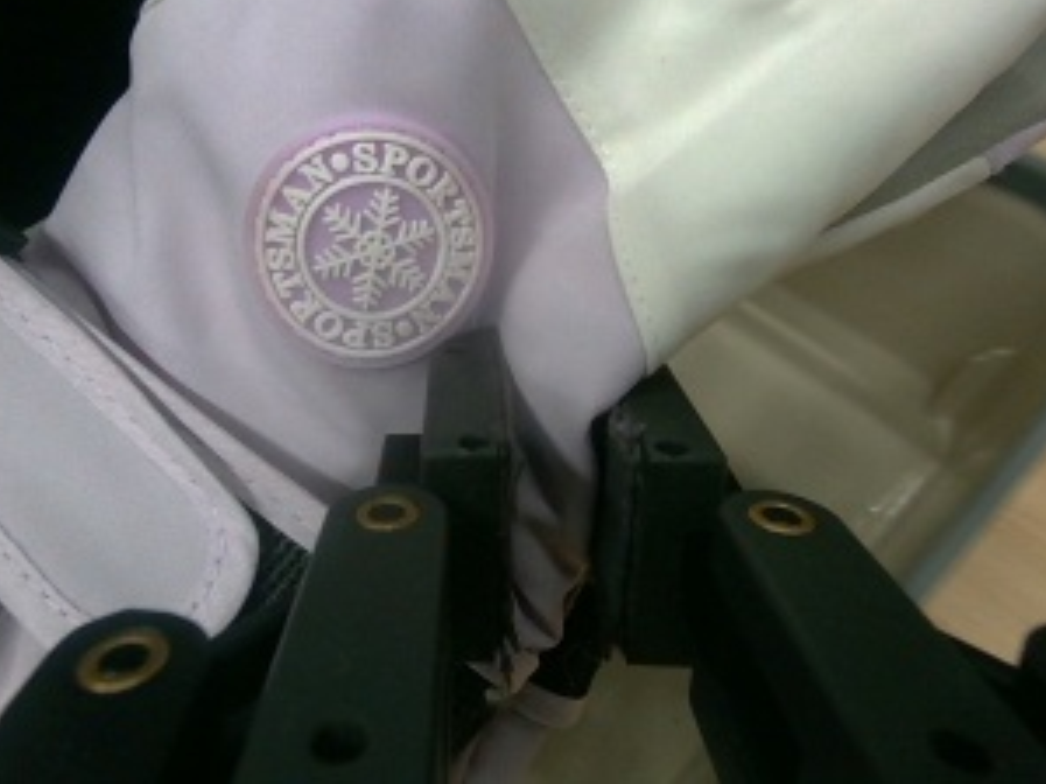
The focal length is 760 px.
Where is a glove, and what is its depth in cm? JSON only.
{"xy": [564, 138], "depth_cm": 8.8}
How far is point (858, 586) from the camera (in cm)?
6.1
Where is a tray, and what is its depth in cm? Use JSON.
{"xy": [988, 365], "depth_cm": 21.8}
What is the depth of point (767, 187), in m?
0.09
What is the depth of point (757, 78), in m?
0.09
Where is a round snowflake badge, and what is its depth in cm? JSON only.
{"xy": [369, 260], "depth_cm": 8.6}
